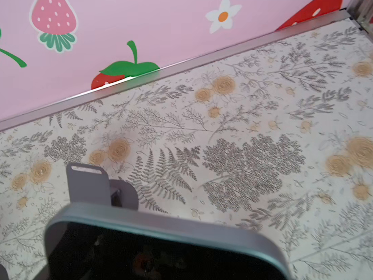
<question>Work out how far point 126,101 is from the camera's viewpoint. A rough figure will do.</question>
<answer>0.42 m</answer>
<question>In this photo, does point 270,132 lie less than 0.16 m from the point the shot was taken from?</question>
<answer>no</answer>
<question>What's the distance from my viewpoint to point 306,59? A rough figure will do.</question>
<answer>0.43 m</answer>
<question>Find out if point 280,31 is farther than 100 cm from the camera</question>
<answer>no</answer>
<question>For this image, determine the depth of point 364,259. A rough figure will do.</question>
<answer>0.31 m</answer>
